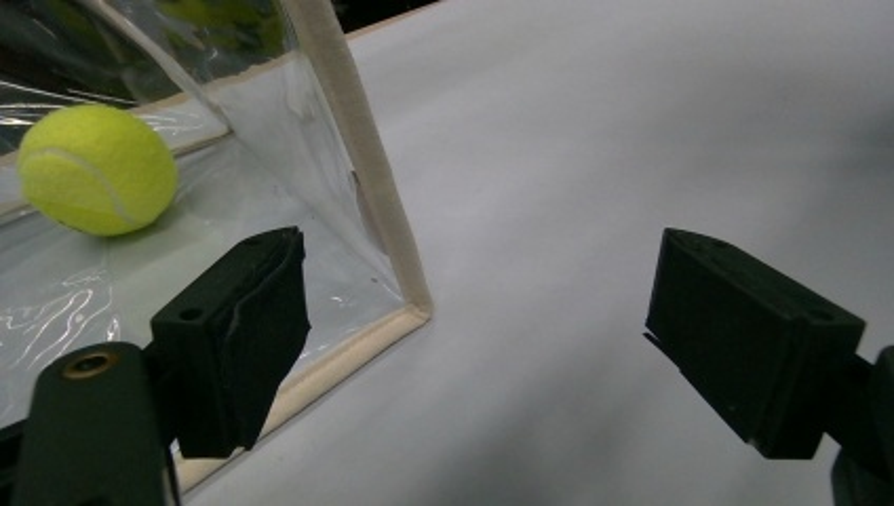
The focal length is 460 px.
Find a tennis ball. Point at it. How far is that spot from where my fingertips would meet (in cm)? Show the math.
Where the fingertips would meet: pixel (488, 261), depth ≈ 11.2 cm
Tennis ball: pixel (98, 169), depth ≈ 21.8 cm
Forward = object depth − fingertip depth = 21.8 − 11.2 = 10.6 cm
Right of the fingertips ≈ -17.8 cm
Down from the fingertips ≈ -4.2 cm
Straight-line distance = √(forward² + right² + down²) = √(10.6² + (-17.8)² + (-4.2)²) = 21.1 cm
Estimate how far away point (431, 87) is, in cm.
35.8
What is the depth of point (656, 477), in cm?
13.0
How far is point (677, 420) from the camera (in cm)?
14.2
